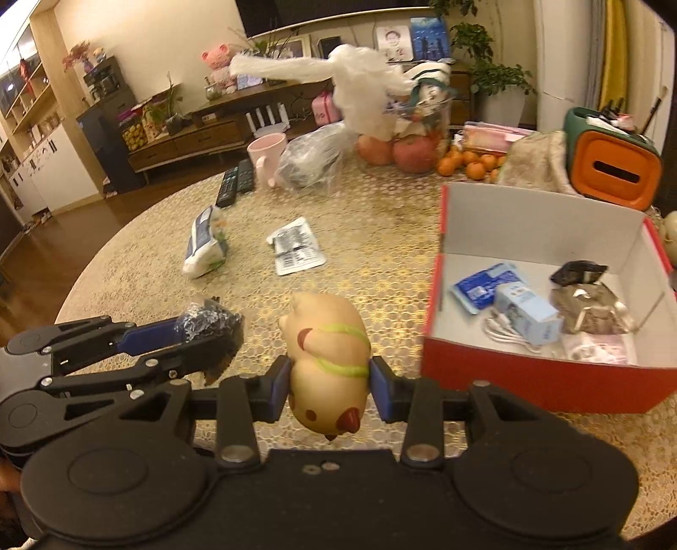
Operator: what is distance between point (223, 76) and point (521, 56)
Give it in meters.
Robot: Approx. 1.857 meters.
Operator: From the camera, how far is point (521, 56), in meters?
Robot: Approx. 1.104 meters.
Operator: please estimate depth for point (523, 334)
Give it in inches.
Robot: Approx. 11.0 inches.
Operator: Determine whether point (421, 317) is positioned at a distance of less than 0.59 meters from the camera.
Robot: Yep.
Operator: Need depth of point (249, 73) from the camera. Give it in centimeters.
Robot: Approx. 36.5 centimeters.
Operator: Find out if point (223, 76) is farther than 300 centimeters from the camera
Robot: Nope.
